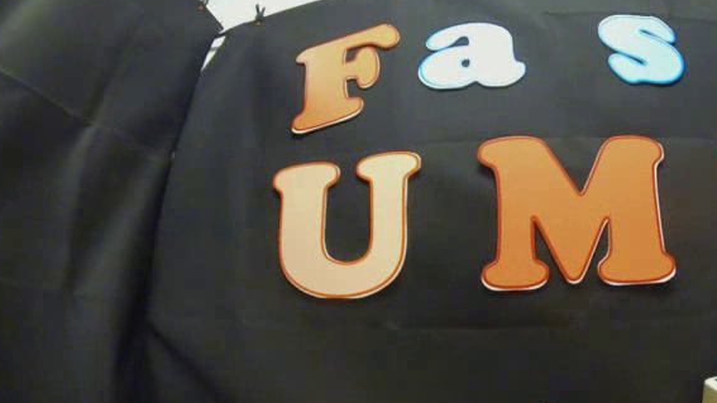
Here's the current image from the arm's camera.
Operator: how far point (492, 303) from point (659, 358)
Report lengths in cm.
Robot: 34.0 centimetres
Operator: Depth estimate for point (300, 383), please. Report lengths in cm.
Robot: 75.1 centimetres
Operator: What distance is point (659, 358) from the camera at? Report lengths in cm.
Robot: 51.6 centimetres
